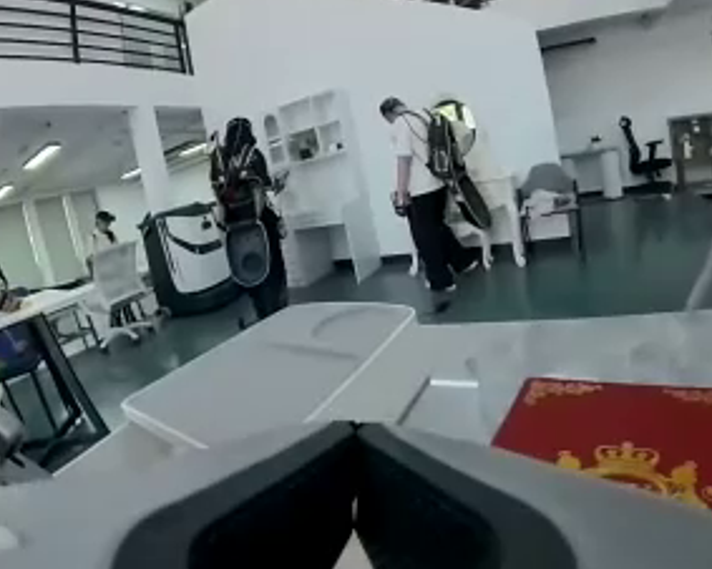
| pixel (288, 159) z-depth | 3.84 m |
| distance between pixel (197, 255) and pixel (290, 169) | 1.32 m |
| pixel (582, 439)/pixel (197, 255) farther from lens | pixel (197, 255) |
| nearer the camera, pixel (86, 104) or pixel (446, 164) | pixel (446, 164) |
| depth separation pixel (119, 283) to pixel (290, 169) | 0.83 m |
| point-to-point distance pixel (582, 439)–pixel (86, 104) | 4.59 m |
